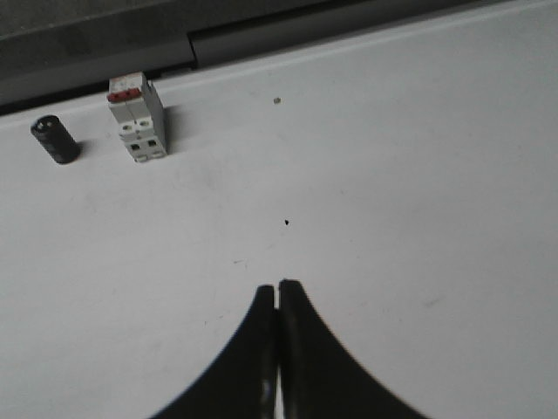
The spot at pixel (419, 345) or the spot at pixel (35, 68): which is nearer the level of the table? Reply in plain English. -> The spot at pixel (419, 345) is lower.
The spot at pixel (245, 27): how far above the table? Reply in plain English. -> Its height is 1.5 inches.
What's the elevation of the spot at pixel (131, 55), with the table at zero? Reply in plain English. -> It's 1.7 inches up.
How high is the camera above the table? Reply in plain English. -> The camera is at 12.6 inches.
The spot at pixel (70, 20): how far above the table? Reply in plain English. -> It's 3.9 inches up.
